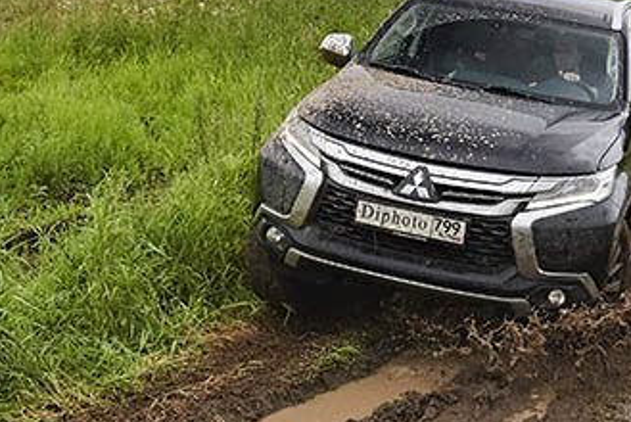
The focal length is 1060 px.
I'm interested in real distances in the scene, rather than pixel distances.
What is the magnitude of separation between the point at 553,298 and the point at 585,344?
0.41m

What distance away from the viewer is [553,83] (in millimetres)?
6395

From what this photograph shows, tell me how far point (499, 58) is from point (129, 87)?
5.32 meters

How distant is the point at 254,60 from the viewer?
38.4 ft

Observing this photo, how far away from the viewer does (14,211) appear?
7.51 m

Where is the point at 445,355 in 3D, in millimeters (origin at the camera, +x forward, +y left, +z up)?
(5587, -681, -753)

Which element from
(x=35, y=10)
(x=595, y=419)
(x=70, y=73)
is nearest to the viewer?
(x=595, y=419)

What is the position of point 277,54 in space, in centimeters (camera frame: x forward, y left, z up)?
(1181, 43, 175)

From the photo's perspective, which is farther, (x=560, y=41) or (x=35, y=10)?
(x=35, y=10)

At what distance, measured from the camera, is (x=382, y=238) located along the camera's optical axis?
5368mm

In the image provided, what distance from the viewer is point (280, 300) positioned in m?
5.86

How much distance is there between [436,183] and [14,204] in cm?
355

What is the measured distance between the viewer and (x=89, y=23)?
13.0 metres

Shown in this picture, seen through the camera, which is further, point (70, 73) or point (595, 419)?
point (70, 73)

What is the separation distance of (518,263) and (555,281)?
21 centimetres

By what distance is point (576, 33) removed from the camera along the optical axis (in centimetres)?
669

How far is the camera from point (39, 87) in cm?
1070

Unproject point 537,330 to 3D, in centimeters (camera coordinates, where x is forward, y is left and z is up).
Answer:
(544, -113, -61)

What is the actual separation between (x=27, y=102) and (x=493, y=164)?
571cm

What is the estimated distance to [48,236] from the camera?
6.33 m

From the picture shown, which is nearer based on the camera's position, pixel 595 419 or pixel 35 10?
pixel 595 419

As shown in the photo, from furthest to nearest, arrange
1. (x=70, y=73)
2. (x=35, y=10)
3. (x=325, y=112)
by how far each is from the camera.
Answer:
(x=35, y=10), (x=70, y=73), (x=325, y=112)

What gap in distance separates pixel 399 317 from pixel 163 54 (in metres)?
7.13
